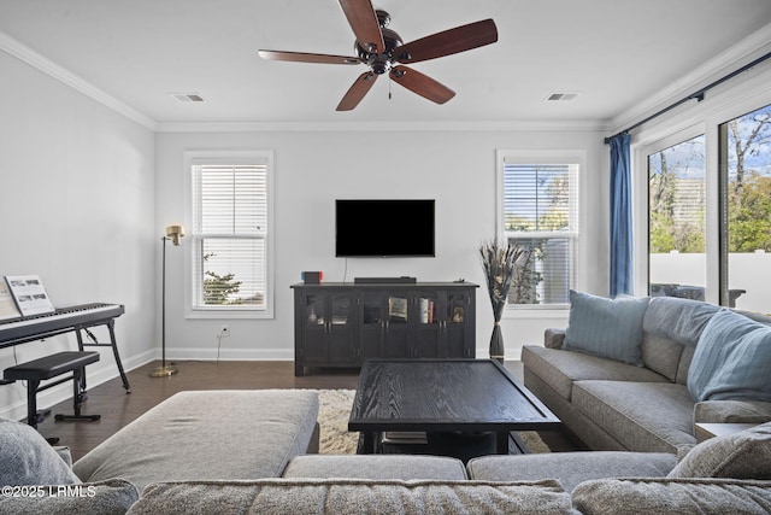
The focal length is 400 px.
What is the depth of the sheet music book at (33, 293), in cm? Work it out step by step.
Endpoints: (4, 276), (54, 310)
True span ≈ 42.7 cm
Span in the image = √((54 − 4)² + (310 − 276)²) = 60 px
Distance = focal length × true span / span in the image = 400 × 42.7 / 60 = 284.7 cm
